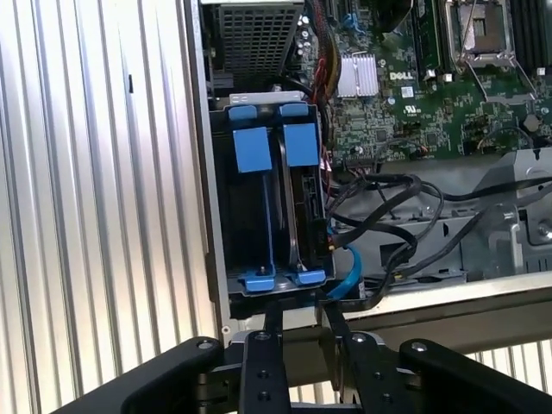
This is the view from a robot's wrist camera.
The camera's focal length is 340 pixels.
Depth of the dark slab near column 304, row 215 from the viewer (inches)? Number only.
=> 8.5
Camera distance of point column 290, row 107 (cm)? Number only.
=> 20.7
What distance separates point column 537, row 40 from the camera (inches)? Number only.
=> 15.2
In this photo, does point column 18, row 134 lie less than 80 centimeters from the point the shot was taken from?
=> yes
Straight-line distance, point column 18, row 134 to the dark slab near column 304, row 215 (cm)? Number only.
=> 30.7
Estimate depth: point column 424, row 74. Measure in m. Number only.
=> 0.362
